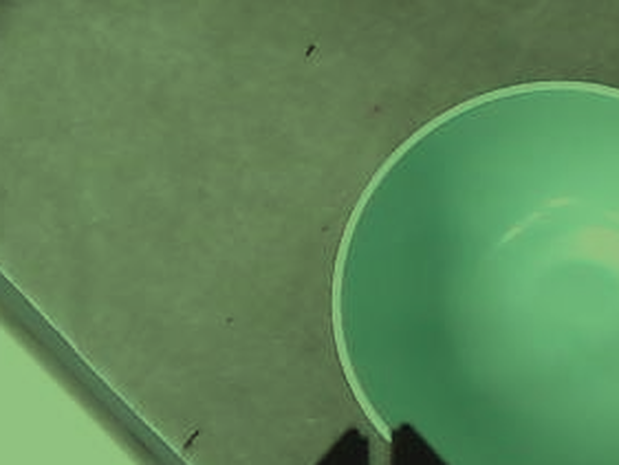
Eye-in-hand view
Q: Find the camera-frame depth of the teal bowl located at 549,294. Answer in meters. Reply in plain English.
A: It's 0.322 m away.
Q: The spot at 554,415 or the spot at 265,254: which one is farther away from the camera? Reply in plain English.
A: Farther: the spot at 265,254
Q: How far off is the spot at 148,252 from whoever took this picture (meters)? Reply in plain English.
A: Its depth is about 0.405 m.
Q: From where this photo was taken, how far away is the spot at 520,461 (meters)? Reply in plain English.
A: It's roughly 0.280 m from the lens.
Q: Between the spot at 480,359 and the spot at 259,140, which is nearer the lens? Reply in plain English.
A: The spot at 480,359, I think.
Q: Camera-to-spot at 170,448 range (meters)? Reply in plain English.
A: 0.380 m.
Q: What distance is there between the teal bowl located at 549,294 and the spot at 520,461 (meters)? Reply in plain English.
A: Around 0.065 m.
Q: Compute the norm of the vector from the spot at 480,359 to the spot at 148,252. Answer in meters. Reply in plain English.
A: About 0.151 m apart.
